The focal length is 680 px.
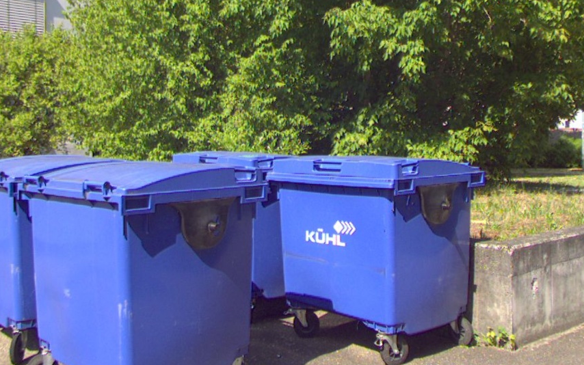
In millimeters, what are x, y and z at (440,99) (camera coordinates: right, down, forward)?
(2323, -1273, 10915)

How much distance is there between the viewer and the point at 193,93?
1004 cm

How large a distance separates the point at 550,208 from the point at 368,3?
3.54 metres

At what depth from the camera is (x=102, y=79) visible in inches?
413

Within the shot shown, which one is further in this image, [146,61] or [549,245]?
[146,61]

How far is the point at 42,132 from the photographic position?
541 inches

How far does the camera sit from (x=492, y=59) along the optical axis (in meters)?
10.0

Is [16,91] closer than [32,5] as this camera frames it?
Yes

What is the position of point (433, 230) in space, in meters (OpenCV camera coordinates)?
(0.93, 0.30, 4.60)

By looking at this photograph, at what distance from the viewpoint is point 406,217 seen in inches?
175

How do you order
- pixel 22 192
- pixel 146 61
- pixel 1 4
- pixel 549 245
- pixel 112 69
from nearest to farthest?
pixel 22 192, pixel 549 245, pixel 146 61, pixel 112 69, pixel 1 4

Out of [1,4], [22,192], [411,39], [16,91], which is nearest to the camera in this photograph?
[22,192]

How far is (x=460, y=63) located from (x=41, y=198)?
29.3ft

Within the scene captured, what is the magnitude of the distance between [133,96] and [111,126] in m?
0.91

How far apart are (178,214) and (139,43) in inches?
222

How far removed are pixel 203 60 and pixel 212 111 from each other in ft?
2.63

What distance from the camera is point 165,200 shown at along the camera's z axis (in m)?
3.46

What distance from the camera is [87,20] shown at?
10017mm

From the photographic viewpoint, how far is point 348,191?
464 cm

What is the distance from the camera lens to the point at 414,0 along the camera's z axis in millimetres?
8856

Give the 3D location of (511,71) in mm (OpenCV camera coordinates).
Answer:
(3044, -1508, 9733)

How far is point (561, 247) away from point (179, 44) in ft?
19.6

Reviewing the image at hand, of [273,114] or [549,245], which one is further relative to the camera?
[273,114]
